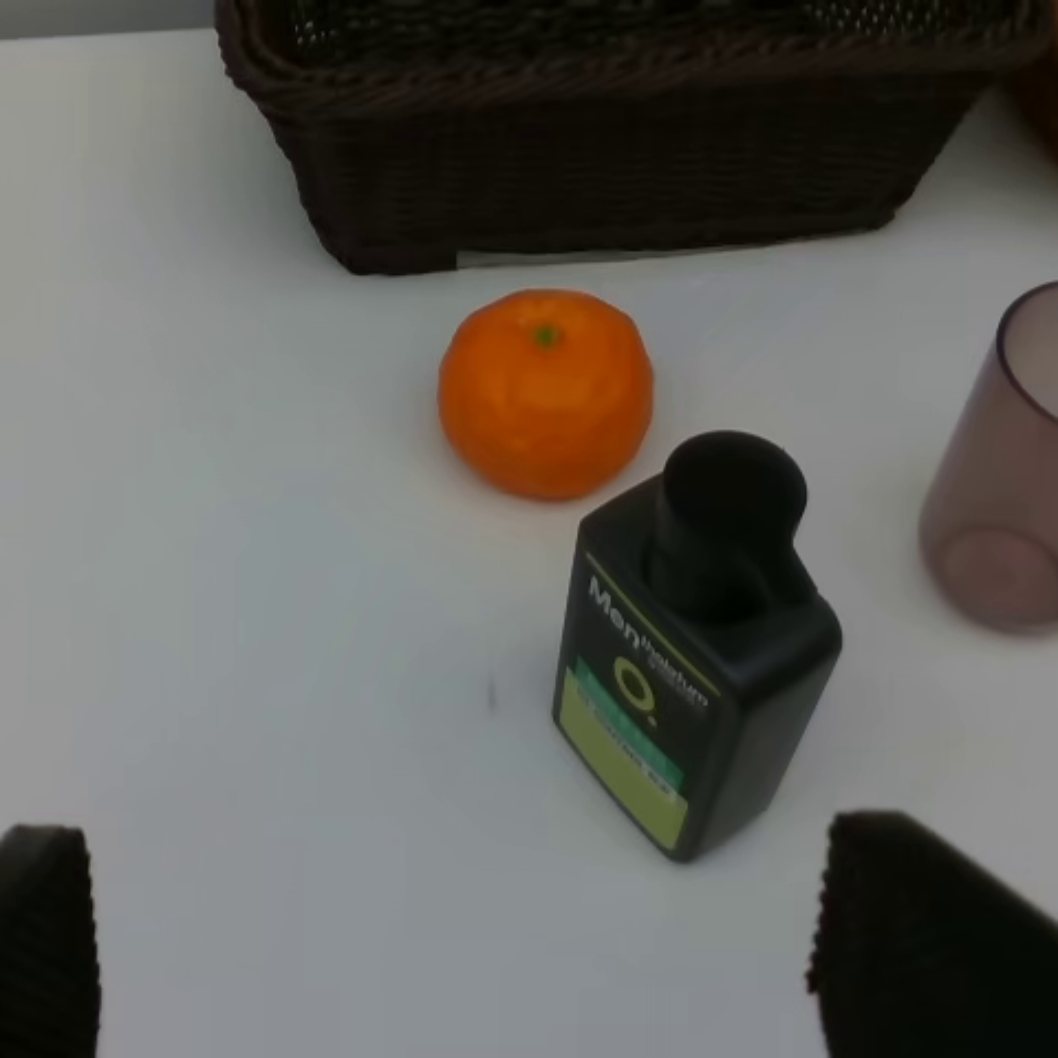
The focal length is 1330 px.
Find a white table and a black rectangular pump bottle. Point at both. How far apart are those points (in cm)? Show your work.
White table: at (34, 441), depth ≈ 48.0 cm
Black rectangular pump bottle: at (693, 664), depth ≈ 31.9 cm
Gap across the image ≈ 21.3 cm
Depth gap = 48.0 - 31.9 = 16.1 cm
Straight-line distance = √(gap across the image² + depth gap²) = √(21.3² + 16.1²) = 26.7 cm
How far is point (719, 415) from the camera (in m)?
0.493
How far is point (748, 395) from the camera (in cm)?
49.9
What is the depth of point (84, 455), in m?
0.477
